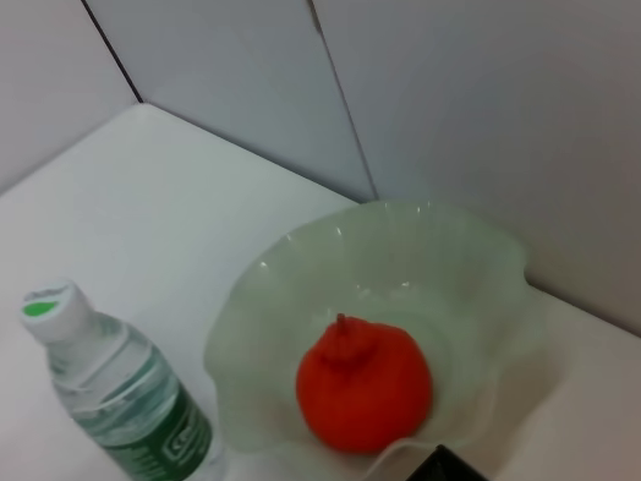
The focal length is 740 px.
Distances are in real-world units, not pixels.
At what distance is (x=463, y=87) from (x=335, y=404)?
20.3cm

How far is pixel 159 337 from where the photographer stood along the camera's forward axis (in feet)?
1.94

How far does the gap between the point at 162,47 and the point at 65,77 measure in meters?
0.15

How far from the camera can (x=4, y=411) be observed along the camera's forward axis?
1.922 ft

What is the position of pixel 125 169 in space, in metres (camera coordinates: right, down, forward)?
(-0.208, -0.076, 0.791)

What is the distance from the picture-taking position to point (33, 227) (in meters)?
0.76

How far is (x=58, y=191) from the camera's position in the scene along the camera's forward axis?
80.0 centimetres

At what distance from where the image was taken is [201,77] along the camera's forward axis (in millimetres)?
720

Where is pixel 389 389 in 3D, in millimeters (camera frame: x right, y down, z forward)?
(41, 88, 436)

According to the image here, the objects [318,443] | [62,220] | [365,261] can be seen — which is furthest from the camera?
[62,220]

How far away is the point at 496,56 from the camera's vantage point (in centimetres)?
40.8

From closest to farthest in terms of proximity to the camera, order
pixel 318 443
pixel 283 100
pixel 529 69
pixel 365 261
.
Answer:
pixel 529 69 < pixel 318 443 < pixel 365 261 < pixel 283 100

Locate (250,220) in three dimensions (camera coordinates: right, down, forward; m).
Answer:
(-0.063, -0.018, 0.665)

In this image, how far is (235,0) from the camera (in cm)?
57.4

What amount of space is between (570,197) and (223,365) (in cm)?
23.9

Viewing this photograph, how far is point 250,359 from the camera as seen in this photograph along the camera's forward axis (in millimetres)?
498

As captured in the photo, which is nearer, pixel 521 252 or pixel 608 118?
pixel 608 118

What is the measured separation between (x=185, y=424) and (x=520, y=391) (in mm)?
206

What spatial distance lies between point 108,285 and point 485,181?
1.155ft

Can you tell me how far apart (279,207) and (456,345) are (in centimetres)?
23.6

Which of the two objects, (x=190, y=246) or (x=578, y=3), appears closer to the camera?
(x=578, y=3)

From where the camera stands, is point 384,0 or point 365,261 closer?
point 384,0

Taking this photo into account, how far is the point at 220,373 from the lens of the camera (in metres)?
0.47
